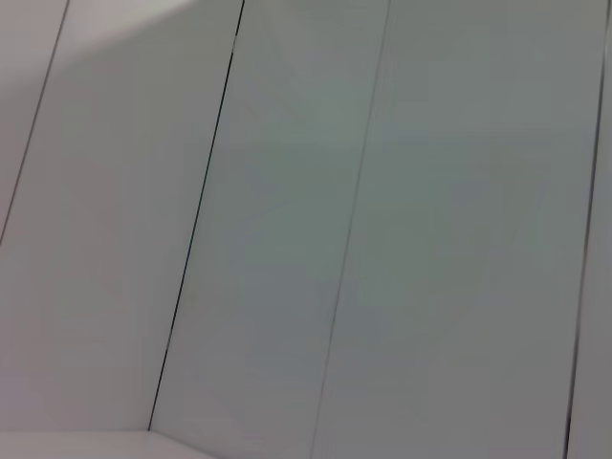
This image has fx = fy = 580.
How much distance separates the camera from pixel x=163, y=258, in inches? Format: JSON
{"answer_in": 46.4}
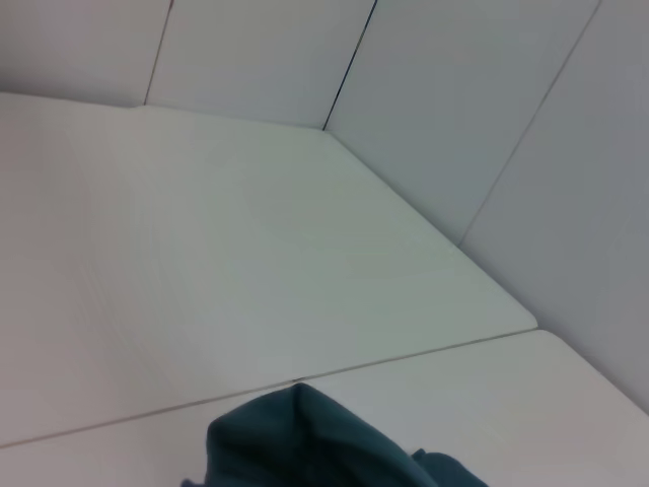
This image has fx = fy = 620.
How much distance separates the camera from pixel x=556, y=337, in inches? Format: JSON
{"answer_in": 34.7}
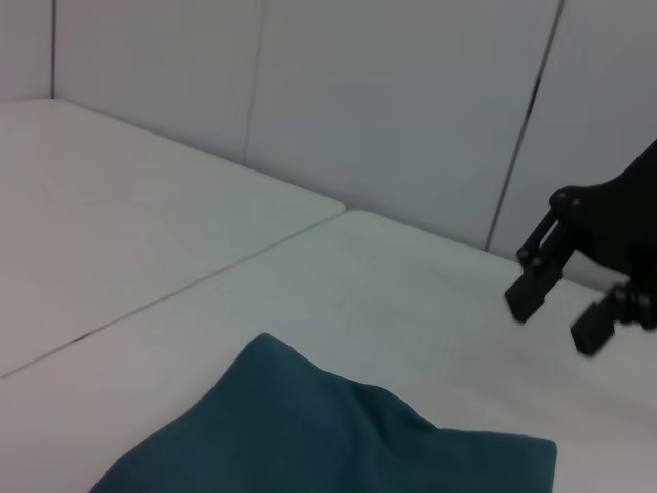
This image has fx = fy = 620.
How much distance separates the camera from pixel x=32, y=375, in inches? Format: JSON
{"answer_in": 16.5}
